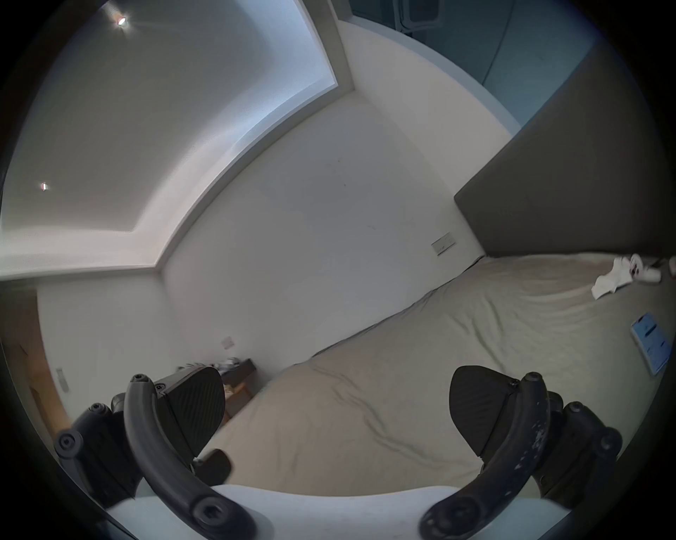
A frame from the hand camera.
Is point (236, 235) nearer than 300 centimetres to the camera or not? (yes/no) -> yes
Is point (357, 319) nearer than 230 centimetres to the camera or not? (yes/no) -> yes
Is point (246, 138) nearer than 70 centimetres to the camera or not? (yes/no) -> no
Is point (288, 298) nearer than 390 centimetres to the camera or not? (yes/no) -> yes
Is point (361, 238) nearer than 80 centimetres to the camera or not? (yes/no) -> no
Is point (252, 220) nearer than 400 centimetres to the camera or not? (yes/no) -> yes
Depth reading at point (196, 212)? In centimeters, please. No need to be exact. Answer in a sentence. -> Relative to the camera, point (196, 212) sits at a depth of 174 centimetres.
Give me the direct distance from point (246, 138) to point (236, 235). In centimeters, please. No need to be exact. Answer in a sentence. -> The actual distance between point (246, 138) and point (236, 235) is close to 98 centimetres.
